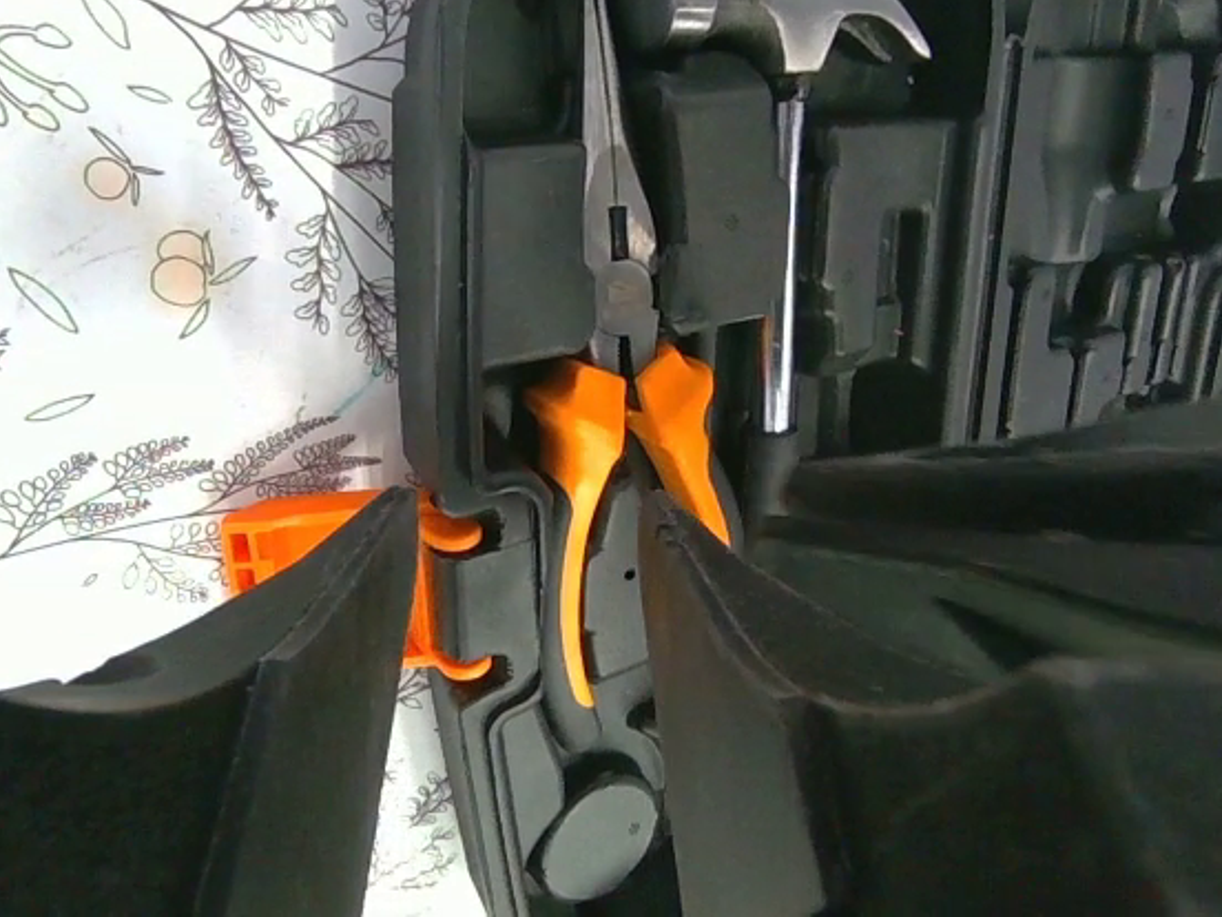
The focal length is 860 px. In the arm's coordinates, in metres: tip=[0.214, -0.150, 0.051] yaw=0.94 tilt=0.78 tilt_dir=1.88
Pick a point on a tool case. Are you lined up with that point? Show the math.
Tool case: at (1019, 251)
Going straight down, the gripper lands at: (498, 487)
Offset right in the image: about 0.162 m
Offset up in the image: about 0.034 m
Image right, in the arm's axes = (cos(yaw), sin(yaw)) = (cos(0.94), sin(0.94)) = (0.590, 0.808)
Image up, in the arm's axes = (-sin(yaw), cos(yaw)) = (-0.808, 0.590)
Move = offset right * image right + offset up * image up = 0.162 * (0.590, 0.808) + 0.034 * (-0.808, 0.590) = (0.068, 0.151) m
Target = tip + move = (0.214, -0.150) + (0.068, 0.151) = (0.282, 0.001) m
Length of the move = sqrt(0.068^2 + 0.151^2) = 0.166 m
Lined up (within 0.02 m)? 0.166 >= 0.02, so no
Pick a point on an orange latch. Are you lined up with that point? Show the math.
Orange latch: at (271, 534)
Going straight down, the gripper lands at: (498, 487)
Offset right in the image: about -0.036 m
Offset up in the image: about -0.012 m
Image right, in the arm's axes = (cos(yaw), sin(yaw)) = (cos(0.94), sin(0.94)) = (0.590, 0.808)
Image up, in the arm's axes = (-sin(yaw), cos(yaw)) = (-0.808, 0.590)
Move = offset right * image right + offset up * image up = -0.036 * (0.590, 0.808) + (-0.012) * (-0.808, 0.590) = (-0.012, -0.036) m
Target = tip + move = (0.214, -0.150) + (-0.012, -0.036) = (0.202, -0.186) m
Length of the move = sqrt((-0.012)^2 + (-0.036)^2) = 0.038 m
Lined up (within 0.02 m)? 0.038 >= 0.02, so no
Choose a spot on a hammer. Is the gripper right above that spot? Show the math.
Hammer: at (778, 9)
Going straight down, the gripper lands at: (498, 487)
Offset right in the image: about 0.067 m
Offset up in the image: about 0.087 m
Image right, in the arm's axes = (cos(yaw), sin(yaw)) = (cos(0.94), sin(0.94)) = (0.590, 0.808)
Image up, in the arm's axes = (-sin(yaw), cos(yaw)) = (-0.808, 0.590)
Move = offset right * image right + offset up * image up = 0.067 * (0.590, 0.808) + 0.087 * (-0.808, 0.590) = (-0.031, 0.105) m
Target = tip + move = (0.214, -0.150) + (-0.031, 0.105) = (0.183, -0.045) m
Length of the move = sqrt((-0.031)^2 + 0.105^2) = 0.109 m
Lined up (within 0.02 m)? 0.109 >= 0.02, so no
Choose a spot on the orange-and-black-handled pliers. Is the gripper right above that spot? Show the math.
Orange-and-black-handled pliers: at (636, 386)
Going straight down, the gripper lands at: (498, 487)
Offset right in the image: about 0.037 m
Offset up in the image: about 0.012 m
Image right, in the arm's axes = (cos(yaw), sin(yaw)) = (cos(0.94), sin(0.94)) = (0.590, 0.808)
Image up, in the arm's axes = (-sin(yaw), cos(yaw)) = (-0.808, 0.590)
Move = offset right * image right + offset up * image up = 0.037 * (0.590, 0.808) + 0.012 * (-0.808, 0.590) = (0.012, 0.037) m
Target = tip + move = (0.214, -0.150) + (0.012, 0.037) = (0.226, -0.113) m
Length of the move = sqrt(0.012^2 + 0.037^2) = 0.039 m
Lined up (within 0.02 m)? 0.039 >= 0.02, so no
